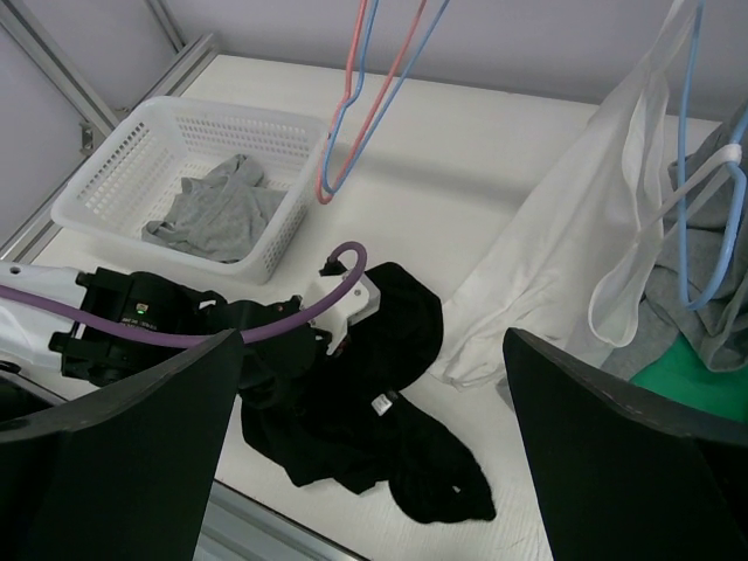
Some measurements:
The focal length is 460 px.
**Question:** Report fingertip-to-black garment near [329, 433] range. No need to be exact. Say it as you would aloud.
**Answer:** Thirty-four centimetres.

